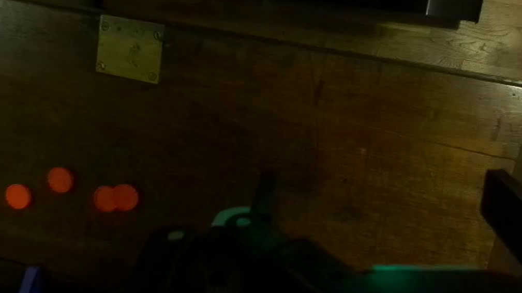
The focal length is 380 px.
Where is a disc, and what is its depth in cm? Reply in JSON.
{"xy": [60, 180], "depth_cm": 47.0}
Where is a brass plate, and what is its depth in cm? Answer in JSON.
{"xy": [130, 49], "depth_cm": 43.0}
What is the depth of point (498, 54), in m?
1.01
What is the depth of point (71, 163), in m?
0.47
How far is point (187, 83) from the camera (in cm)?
42.4
